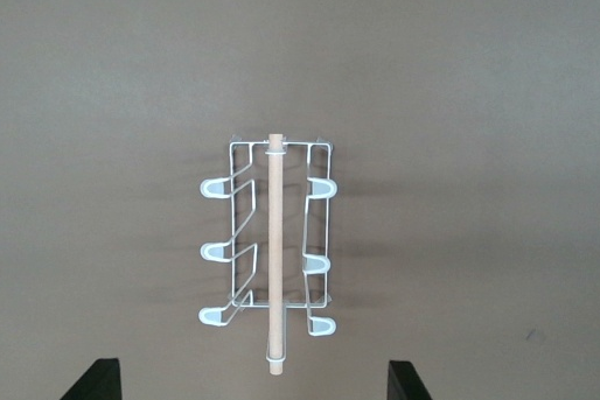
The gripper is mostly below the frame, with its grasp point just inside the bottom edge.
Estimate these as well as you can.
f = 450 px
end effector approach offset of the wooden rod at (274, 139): 27 centimetres.
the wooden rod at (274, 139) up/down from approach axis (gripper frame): Up 11 centimetres.
